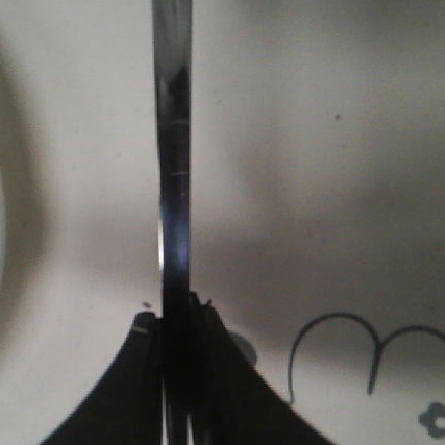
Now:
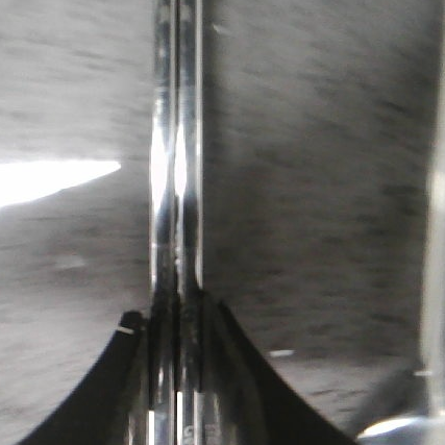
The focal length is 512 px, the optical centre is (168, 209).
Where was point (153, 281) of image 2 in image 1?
moved
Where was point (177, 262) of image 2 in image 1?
moved
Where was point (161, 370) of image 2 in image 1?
moved
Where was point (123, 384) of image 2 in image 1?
on the gripper
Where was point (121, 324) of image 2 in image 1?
on the gripper
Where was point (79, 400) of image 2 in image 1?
on the gripper
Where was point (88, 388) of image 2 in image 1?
on the gripper
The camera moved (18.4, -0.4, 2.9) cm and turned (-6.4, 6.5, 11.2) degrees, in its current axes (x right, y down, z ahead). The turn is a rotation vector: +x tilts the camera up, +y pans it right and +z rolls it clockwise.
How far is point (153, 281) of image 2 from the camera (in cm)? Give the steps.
Match in image 1: it moved, so can't triangulate
Estimated depth ≈ 11.7 cm
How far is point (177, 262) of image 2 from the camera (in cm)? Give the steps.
Match in image 1: it moved, so can't triangulate
Estimated depth ≈ 11.2 cm
